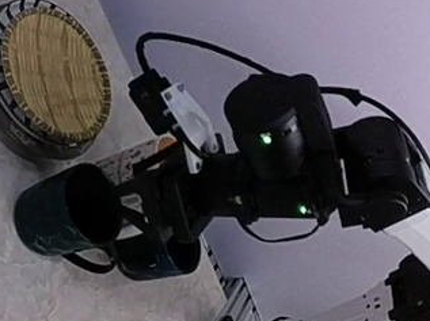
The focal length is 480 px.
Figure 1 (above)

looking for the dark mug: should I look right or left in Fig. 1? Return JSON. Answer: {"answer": "left"}
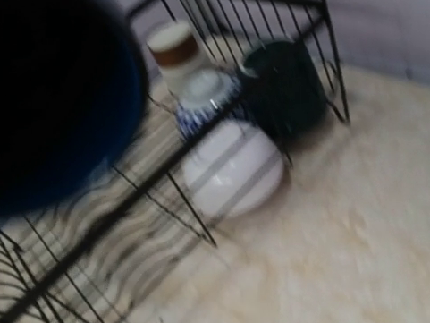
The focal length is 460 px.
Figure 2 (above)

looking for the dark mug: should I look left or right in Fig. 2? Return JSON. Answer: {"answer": "right"}
